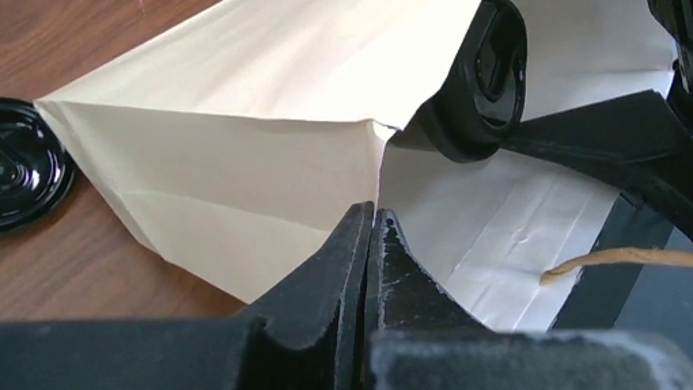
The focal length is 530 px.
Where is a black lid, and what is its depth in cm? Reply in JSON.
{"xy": [18, 171], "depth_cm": 34.4}
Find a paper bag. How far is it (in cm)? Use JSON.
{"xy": [235, 132], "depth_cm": 18.1}
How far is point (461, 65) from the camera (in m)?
0.229
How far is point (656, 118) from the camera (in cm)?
21.7
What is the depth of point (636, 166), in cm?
19.6
